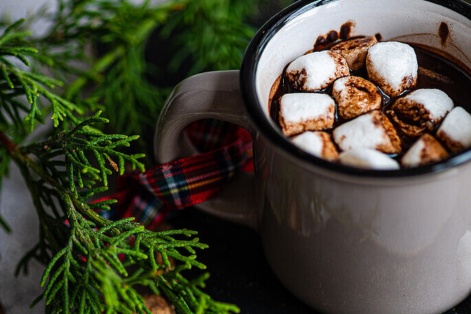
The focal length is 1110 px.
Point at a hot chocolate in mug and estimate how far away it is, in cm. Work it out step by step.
Pixel: (352, 205)
Edges: (282, 11), (440, 312)
Apparent size = √((440 - 282)² + (312 - 11)²) = 340 px
Real size ≈ 9.7 cm
Depth = focal length · real size / apparent size = 1110 · 9.7 / 340 = 31.7 cm
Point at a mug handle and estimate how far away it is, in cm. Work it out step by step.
Pixel: (201, 108)
Edges: (189, 77), (236, 223)
Apparent size = √((236 - 189)² + (223 - 77)²) = 153 px
Real size ≈ 4.4 cm
Depth = focal length · real size / apparent size = 1110 · 4.4 / 153 = 31.9 cm
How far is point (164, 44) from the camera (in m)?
0.43
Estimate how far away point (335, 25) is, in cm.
33.4
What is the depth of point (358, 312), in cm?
32.6
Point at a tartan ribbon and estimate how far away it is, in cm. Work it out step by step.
Pixel: (184, 173)
Edges: (110, 217), (250, 135)
Apparent size = √((250 - 110)² + (217 - 135)²) = 162 px
Real size ≈ 5.1 cm
Depth = focal length · real size / apparent size = 1110 · 5.1 / 162 = 34.9 cm
